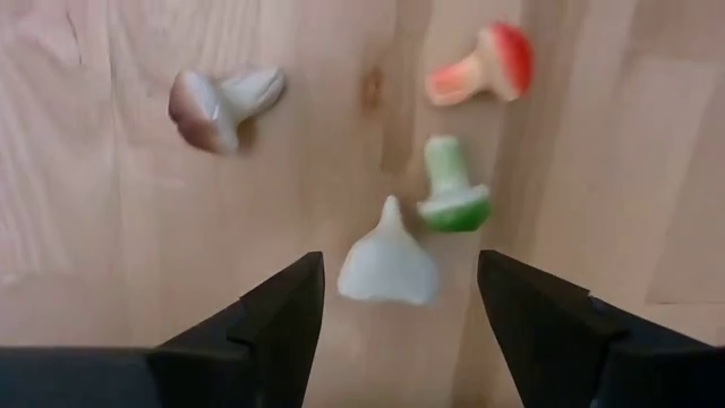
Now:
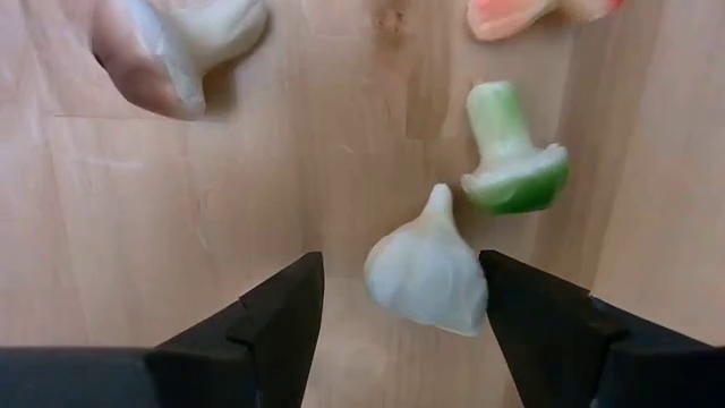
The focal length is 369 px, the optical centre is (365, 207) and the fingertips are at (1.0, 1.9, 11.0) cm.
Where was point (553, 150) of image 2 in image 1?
[480, 189]
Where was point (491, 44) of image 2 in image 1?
[442, 109]
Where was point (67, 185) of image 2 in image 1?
[127, 197]
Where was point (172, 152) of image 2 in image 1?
[207, 175]
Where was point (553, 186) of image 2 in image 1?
[478, 215]
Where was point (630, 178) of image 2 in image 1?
[547, 209]
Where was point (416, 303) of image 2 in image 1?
[377, 286]
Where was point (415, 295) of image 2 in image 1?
[378, 285]
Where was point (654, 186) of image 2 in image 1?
[565, 214]
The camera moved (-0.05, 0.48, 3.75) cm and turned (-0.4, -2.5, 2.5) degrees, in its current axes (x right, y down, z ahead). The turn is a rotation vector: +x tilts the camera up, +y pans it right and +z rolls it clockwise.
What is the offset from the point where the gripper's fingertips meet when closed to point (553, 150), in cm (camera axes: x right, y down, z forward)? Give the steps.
Same point in image 1: (480, 189)
Lens distortion: small
Corrected for the turn = (480, 189) rotated by (0.4, 2.5, -2.5) degrees = (497, 181)
Shift in x = 497 - 553 = -56 px
Pixels from centre = 497 - 365 = 132 px
Depth = (focal length * move right - pixels from centre * move ahead) / shift = (369 * (-0.05) - 132 * 3.75) / (-56) = (-18.45 - 495) / (-56) = -513.45 / (-56) = 9.2 cm
Right of the camera = (x - centre x) * depth / focal length = (553 - 365) * 9.2 / 369 = 4.7 cm
Down from the camera = (y - centre y) * depth / focal length = (150 - 207) * 9.2 / 369 = -1.4 cm
Offset = (right, down, depth) - fingertips = (4.7, -1.4, 9.2) - (1.0, 1.9, 11.0) = (3.7, -3.3, -1.8) cm
Is that point where the fingertips would close? no
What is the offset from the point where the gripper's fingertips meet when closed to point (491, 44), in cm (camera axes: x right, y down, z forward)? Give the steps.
Same point in image 1: (442, 109)
Lens distortion: small
Corrected for the turn = (442, 109) rotated by (0.4, 2.5, -2.5) degrees = (455, 102)
Shift in y = 102 - 44 = 58 px
Pixels from centre = 102 - 207 = -105 px
Depth = (focal length * move down - pixels from centre * move ahead) / shift = (369 * 0.48 - (-105) * 3.75) / 58 = (177.12 - (-393.75)) / 58 = 570.87 / 58 = 9.8 cm
Right of the camera = (x - centre x) * depth / focal length = (491 - 365) * 9.8 / 369 = 3.3 cm
Down from the camera = (y - centre y) * depth / focal length = (44 - 207) * 9.8 / 369 = -4.3 cm
Offset = (right, down, depth) - fingertips = (3.3, -4.3, 9.8) - (1.0, 1.9, 11.0) = (2.3, -6.2, -1.2) cm
Is that point where the fingertips would close? no
